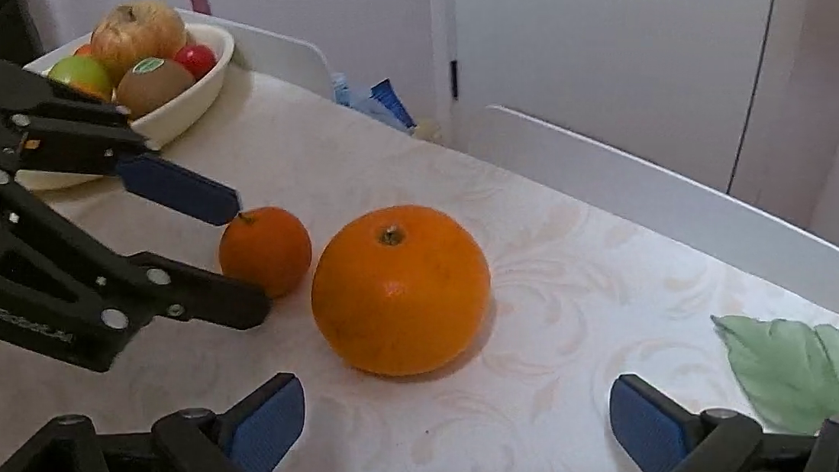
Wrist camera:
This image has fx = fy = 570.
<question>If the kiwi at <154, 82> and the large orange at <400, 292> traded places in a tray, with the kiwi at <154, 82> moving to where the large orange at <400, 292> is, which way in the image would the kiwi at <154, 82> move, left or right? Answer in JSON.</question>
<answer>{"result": "right"}</answer>
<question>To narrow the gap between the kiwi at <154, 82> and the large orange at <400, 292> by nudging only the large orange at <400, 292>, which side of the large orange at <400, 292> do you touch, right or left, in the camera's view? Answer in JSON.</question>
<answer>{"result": "right"}</answer>
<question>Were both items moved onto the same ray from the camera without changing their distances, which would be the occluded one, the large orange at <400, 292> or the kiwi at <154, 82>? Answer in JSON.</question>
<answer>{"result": "the kiwi"}</answer>
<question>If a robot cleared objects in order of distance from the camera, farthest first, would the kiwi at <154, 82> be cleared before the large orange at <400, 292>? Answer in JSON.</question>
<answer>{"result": "yes"}</answer>
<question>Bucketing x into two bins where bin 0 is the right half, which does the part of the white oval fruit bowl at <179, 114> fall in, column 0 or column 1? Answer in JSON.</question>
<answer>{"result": "column 1"}</answer>
